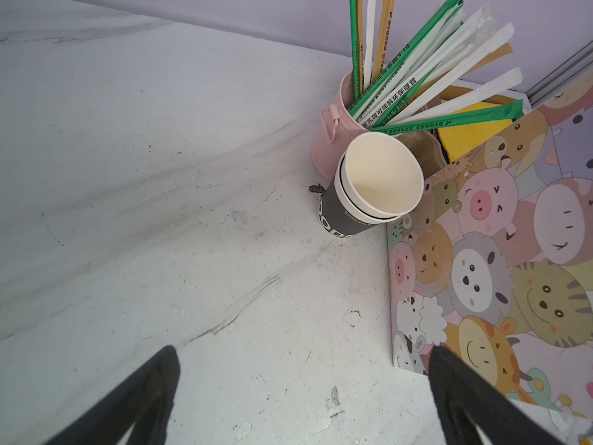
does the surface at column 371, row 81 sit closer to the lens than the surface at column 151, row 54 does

Yes.

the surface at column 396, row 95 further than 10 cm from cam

Yes.

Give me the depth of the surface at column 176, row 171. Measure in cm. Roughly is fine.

33 cm.

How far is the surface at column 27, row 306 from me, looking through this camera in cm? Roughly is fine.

25 cm.

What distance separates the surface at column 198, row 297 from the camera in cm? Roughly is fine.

29 cm.

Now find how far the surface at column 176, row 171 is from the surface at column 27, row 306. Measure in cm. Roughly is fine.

19 cm.

